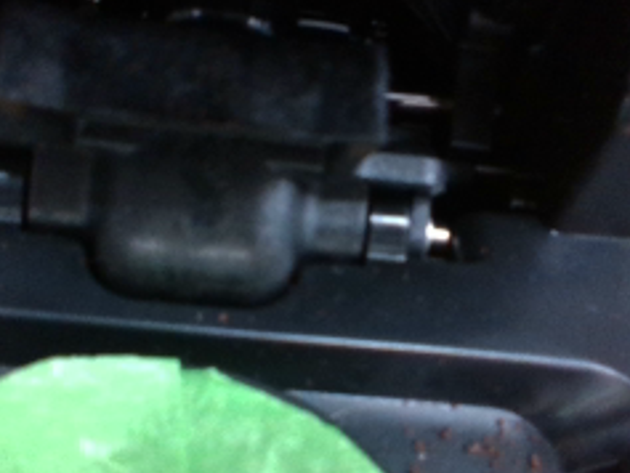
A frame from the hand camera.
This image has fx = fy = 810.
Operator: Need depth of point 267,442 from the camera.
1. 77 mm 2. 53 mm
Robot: 1
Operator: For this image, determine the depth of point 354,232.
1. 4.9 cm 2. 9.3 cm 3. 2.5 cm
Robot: 2
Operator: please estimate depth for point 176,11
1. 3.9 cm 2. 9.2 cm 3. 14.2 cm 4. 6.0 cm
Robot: 2
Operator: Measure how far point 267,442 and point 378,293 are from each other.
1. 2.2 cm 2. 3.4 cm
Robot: 1
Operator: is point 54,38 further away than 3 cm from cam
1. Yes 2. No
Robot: 1
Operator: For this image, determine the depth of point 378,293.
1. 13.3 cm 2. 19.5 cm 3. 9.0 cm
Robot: 3
